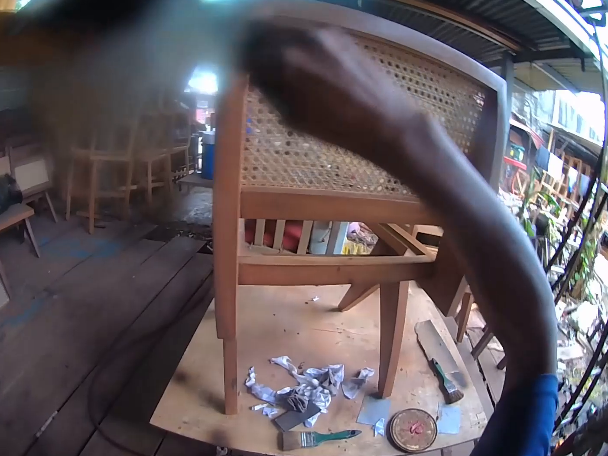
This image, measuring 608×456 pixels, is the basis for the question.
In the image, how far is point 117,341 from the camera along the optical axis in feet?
3.107

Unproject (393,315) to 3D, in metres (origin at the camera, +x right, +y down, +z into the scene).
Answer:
(0.254, 0.240, 0.686)

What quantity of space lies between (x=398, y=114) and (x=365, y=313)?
102.4 cm

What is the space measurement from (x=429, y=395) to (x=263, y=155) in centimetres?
85.3

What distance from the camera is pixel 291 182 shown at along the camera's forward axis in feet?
1.260

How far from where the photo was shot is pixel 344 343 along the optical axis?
2.880 feet

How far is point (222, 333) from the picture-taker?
36.0 cm

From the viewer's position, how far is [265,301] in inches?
40.81

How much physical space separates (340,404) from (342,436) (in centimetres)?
11.1

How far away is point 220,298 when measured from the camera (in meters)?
0.336

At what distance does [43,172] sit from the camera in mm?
1621

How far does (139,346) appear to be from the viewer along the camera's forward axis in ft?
3.208

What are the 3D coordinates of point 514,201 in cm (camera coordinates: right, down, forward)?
(372.0, -43.8, 354.0)

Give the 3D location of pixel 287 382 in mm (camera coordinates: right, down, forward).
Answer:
(-36, 456, 692)

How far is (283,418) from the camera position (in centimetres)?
56.8

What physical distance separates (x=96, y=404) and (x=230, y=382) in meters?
0.740

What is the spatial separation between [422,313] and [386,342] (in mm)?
498
